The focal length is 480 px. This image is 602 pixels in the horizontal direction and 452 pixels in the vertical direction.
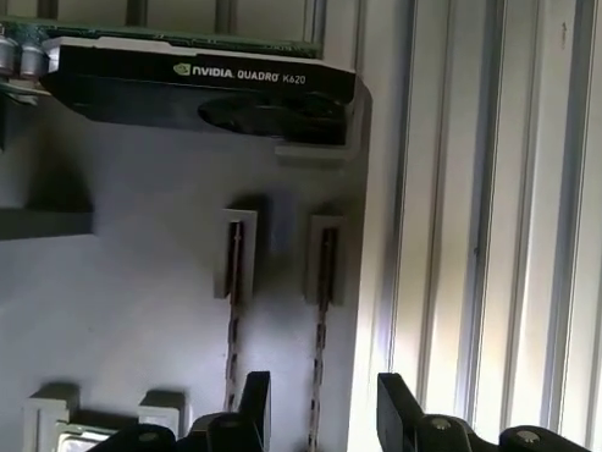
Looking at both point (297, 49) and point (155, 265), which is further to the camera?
point (155, 265)

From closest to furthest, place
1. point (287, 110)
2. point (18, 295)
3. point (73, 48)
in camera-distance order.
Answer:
point (73, 48), point (287, 110), point (18, 295)

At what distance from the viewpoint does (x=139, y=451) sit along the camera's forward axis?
0.317ft

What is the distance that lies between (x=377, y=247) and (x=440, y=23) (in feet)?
0.330

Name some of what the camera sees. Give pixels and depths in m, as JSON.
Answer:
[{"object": "grey holder", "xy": [248, 259], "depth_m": 0.191}, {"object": "graphics card", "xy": [205, 86], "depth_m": 0.132}]

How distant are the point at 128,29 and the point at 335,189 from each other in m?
0.106

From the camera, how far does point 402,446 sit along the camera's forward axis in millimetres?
117

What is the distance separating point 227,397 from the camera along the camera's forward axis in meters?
0.206

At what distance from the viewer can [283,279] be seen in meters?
0.208

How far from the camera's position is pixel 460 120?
213 mm

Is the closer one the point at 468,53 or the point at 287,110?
the point at 287,110

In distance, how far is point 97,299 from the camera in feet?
0.674

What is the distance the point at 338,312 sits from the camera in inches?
8.30

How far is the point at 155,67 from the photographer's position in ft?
0.429

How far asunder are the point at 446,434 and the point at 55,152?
0.605 feet

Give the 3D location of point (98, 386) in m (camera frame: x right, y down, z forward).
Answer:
(-0.089, 0.070, 0.207)

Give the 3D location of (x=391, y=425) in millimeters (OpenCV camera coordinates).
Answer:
(25, 54, 130)

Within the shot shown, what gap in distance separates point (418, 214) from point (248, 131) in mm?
84
